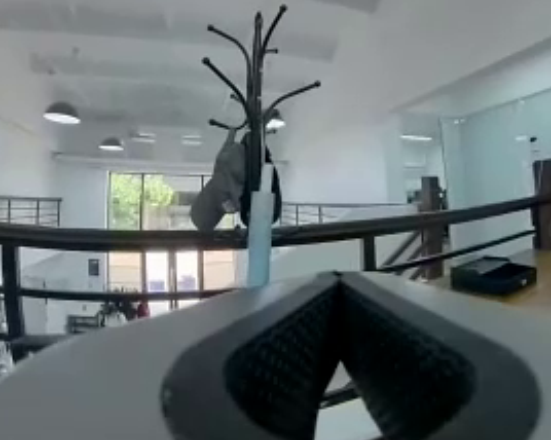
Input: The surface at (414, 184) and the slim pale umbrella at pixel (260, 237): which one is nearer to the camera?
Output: Between the surface at (414, 184) and the slim pale umbrella at pixel (260, 237), the one more in the foreground is the slim pale umbrella at pixel (260, 237).
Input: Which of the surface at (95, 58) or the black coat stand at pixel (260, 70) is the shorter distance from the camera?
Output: The surface at (95, 58) and the black coat stand at pixel (260, 70) differ in depth, and the closer of them is the black coat stand at pixel (260, 70).
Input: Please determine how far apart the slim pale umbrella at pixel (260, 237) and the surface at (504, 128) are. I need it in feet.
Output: Between the slim pale umbrella at pixel (260, 237) and the surface at (504, 128), the distance is 15.3ft.
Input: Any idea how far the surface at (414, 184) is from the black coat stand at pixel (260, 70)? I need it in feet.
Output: The real-world distance between the surface at (414, 184) and the black coat stand at pixel (260, 70) is approximately 14.5ft.
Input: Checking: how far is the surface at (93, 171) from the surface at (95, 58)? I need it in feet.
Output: The real-world distance between the surface at (93, 171) and the surface at (95, 58) is approximately 8.2ft.
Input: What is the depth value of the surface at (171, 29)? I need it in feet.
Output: The z-distance from the camera to the surface at (171, 29) is 13.5ft.
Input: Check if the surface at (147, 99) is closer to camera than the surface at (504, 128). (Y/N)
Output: N
